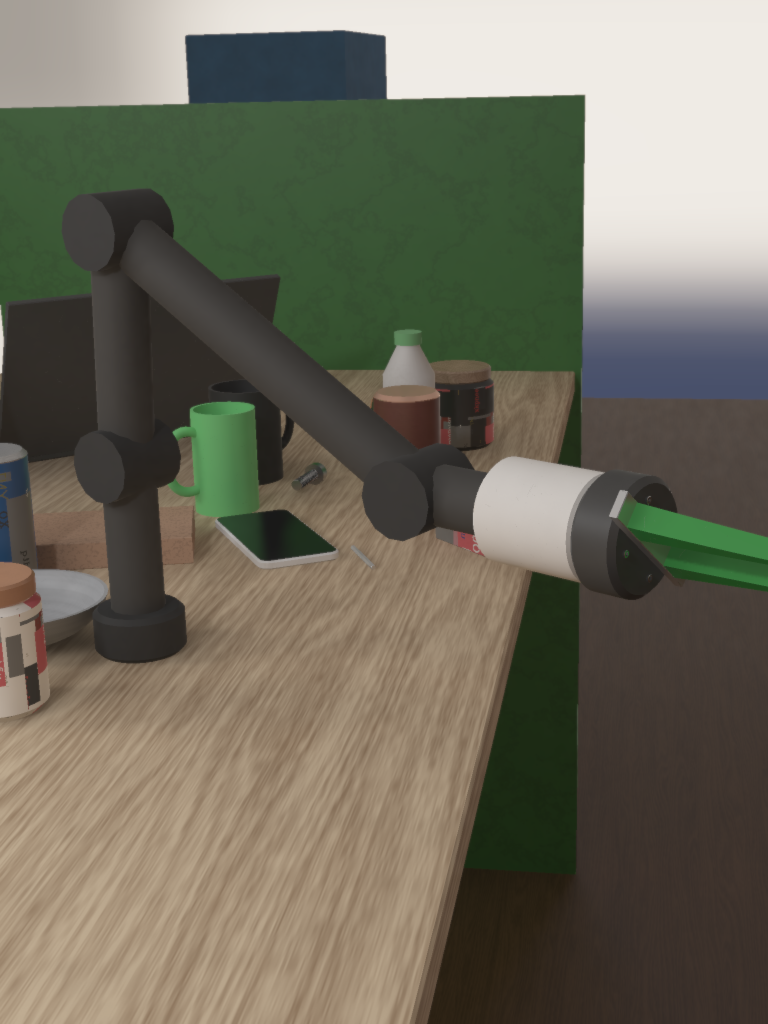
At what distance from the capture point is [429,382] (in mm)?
1641

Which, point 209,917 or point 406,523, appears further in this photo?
point 406,523

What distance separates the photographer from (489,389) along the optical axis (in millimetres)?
1748

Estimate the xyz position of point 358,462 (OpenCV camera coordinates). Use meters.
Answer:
(-0.017, -0.033, 0.999)

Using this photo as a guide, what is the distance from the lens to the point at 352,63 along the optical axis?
12.752ft

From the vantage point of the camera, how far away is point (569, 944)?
223.6 centimetres

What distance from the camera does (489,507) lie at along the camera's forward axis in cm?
92.4

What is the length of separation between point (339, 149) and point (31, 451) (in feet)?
2.330

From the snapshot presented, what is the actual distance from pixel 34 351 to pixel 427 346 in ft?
2.383

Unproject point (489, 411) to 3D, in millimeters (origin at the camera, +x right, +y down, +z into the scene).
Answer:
(123, -117, 1755)

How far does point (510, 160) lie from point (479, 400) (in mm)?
546

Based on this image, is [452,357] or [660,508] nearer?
[660,508]

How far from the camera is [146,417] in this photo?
1106 millimetres

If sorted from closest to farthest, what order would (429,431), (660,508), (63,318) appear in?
(660,508) → (429,431) → (63,318)

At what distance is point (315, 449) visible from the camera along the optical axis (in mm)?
1781

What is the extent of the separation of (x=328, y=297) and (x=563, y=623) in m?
0.611

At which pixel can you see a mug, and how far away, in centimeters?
(222, 459), 149.8 centimeters

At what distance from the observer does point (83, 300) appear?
1658 millimetres

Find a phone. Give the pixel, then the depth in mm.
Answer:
[276,539], 1409 mm
